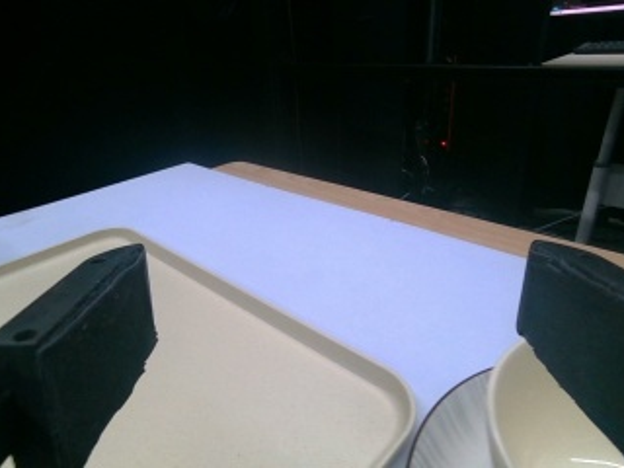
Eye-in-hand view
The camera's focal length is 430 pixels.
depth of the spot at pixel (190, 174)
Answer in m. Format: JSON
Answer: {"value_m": 0.642}
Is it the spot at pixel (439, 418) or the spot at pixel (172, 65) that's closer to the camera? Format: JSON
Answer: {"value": "spot at pixel (439, 418)"}
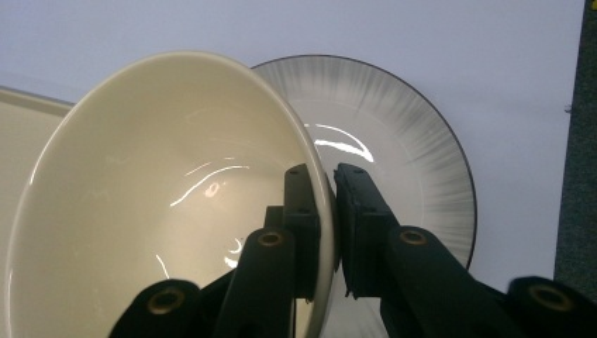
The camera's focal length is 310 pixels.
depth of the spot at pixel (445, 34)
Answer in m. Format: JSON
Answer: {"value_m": 0.217}
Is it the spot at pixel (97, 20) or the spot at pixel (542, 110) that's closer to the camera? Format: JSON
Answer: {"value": "spot at pixel (542, 110)"}
